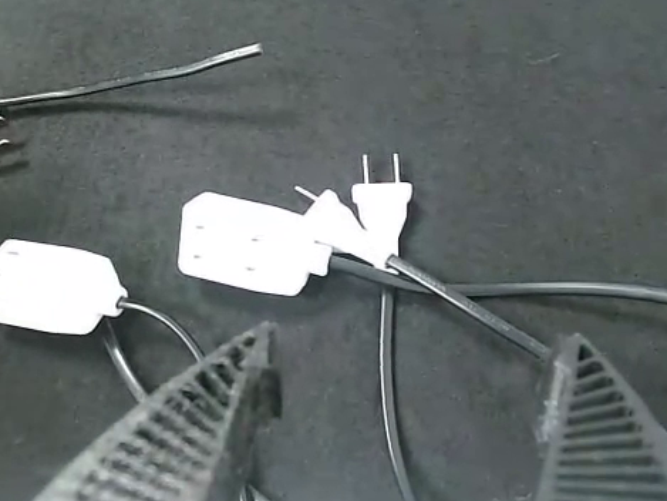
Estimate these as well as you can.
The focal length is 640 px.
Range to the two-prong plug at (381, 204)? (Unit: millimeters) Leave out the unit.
257
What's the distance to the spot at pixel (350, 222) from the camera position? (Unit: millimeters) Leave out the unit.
248
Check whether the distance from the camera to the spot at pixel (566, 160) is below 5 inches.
no
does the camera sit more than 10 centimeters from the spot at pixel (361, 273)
yes
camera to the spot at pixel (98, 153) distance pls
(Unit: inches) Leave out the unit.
11.3
